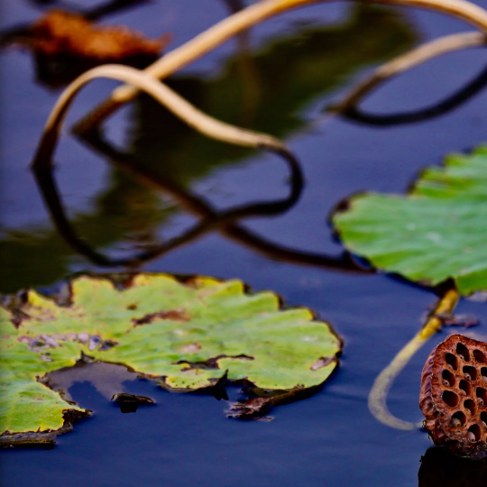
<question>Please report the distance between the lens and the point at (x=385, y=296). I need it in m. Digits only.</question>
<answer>1.116</answer>
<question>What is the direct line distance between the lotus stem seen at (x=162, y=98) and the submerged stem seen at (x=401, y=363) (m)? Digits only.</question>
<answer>0.432</answer>
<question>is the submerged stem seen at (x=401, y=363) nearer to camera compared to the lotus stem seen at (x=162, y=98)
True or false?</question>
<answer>True.</answer>
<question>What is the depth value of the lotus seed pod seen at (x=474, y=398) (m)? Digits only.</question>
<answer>0.922</answer>
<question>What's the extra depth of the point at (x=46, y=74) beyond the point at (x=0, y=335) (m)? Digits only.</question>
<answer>0.537</answer>
